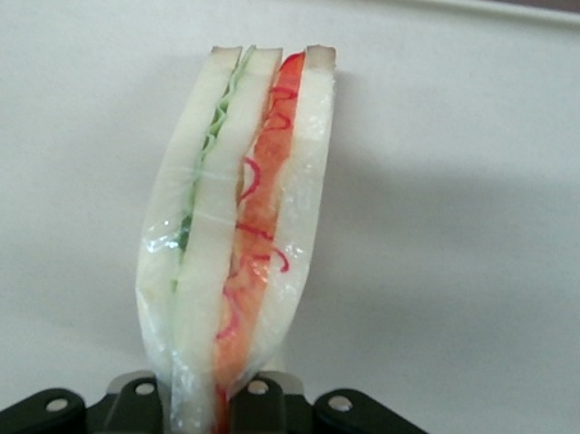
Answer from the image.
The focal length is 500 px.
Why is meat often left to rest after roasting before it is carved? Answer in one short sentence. Resting helps the meat keep more of its juices when it is cut.
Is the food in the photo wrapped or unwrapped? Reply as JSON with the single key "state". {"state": "wrapped"}
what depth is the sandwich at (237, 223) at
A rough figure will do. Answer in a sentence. The camera is separated from the sandwich at (237, 223) by 5 inches.
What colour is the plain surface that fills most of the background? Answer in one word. White
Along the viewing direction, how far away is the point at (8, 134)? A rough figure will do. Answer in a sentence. The distance from the camera to the point at (8, 134) comes out to 9 inches.
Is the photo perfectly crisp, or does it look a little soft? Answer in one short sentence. The photo looks a little soft, with fine details slightly blurred.
